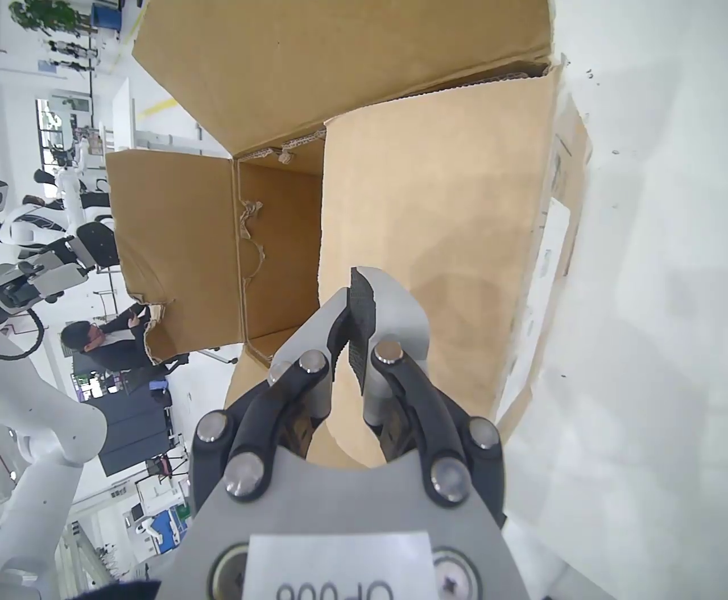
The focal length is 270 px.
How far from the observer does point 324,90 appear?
162 mm

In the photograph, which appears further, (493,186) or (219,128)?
(219,128)

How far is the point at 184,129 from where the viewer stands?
2.53 metres

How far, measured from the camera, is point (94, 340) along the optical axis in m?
1.49

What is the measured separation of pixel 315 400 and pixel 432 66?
15.0 centimetres

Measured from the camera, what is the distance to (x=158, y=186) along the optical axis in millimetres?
269

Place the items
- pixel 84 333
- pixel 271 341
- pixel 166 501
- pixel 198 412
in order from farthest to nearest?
1. pixel 166 501
2. pixel 198 412
3. pixel 84 333
4. pixel 271 341

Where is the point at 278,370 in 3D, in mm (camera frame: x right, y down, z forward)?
(-23, 25, 84)

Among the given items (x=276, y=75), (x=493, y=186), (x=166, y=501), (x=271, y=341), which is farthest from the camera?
(x=166, y=501)

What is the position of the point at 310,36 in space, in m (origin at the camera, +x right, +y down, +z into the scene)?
(-0.021, -0.128, 0.132)

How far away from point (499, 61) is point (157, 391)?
16.362ft

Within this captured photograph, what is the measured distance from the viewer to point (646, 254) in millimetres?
184

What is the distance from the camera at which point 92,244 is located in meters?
0.34

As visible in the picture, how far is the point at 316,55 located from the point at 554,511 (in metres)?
0.44

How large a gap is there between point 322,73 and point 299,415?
0.17 metres

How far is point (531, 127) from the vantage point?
0.10 m

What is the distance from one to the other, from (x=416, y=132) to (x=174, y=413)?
17.399ft

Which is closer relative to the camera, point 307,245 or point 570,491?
point 570,491

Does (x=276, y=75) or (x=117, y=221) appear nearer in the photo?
(x=276, y=75)

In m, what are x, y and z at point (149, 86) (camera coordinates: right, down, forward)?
(-2.485, -2.498, 3.157)

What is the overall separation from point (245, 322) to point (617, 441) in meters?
0.40

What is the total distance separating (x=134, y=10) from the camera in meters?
3.32

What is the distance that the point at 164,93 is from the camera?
111.28 inches
